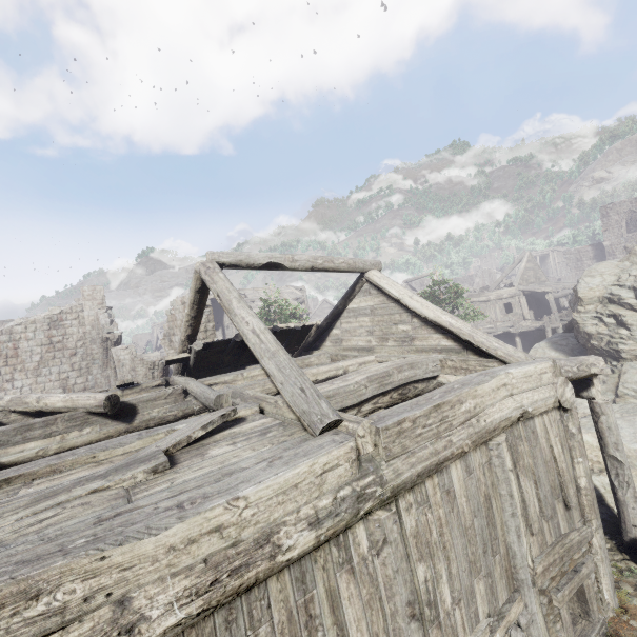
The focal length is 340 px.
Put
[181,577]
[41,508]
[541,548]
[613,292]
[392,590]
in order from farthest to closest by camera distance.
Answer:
[613,292]
[541,548]
[392,590]
[41,508]
[181,577]

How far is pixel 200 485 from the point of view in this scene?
330 centimetres

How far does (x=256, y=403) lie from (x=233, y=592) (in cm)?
318

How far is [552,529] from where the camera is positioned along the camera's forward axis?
5.68m

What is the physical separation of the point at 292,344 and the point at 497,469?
8.12 meters

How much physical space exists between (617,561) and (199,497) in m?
9.61

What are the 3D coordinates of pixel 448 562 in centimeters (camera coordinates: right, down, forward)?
(159, 302, 423)

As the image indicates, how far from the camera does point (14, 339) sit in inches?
802

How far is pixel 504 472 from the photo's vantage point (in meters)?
4.99

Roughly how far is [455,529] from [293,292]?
32279mm

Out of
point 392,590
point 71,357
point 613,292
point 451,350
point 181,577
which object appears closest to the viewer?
point 181,577

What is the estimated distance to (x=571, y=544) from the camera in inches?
231

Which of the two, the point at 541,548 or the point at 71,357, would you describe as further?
the point at 71,357

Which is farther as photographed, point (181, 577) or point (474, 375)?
point (474, 375)

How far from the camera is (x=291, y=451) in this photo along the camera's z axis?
3.64m

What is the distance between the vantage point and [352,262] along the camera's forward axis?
9647 millimetres

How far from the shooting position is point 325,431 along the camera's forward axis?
13.5 feet

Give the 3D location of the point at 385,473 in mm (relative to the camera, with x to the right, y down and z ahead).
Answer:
(761, 1756, 3854)

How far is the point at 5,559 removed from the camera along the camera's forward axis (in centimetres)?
236

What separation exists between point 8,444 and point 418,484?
8.07m

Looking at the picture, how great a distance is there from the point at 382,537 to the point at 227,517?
1813 millimetres

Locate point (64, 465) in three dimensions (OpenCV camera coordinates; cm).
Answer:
(-322, 188, 425)

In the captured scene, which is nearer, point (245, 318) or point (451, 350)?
point (245, 318)
